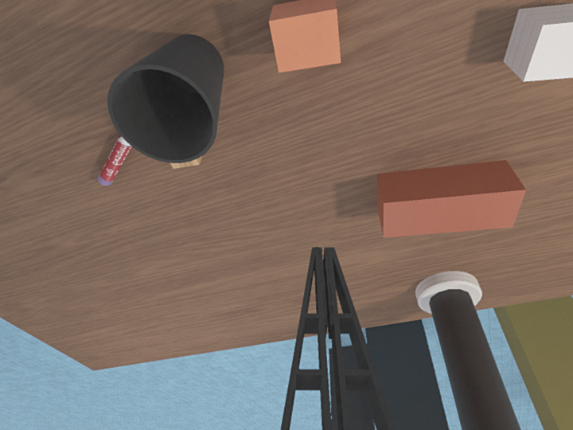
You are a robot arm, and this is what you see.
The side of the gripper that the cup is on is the left.
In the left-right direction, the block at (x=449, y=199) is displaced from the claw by 5.8 in right.
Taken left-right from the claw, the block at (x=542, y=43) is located 6.8 in right.
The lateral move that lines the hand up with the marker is 8.0 in left.
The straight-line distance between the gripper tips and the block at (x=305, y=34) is 8.1 in.
